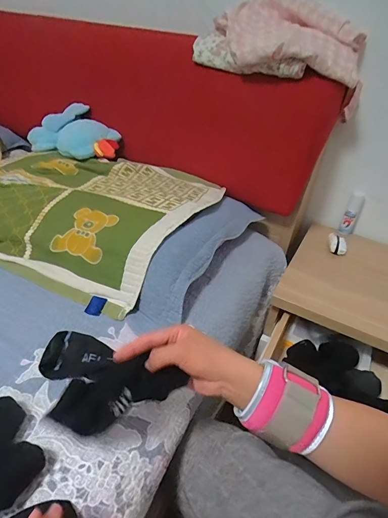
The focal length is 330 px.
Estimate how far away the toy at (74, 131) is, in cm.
91.0
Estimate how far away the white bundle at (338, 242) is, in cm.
88.3
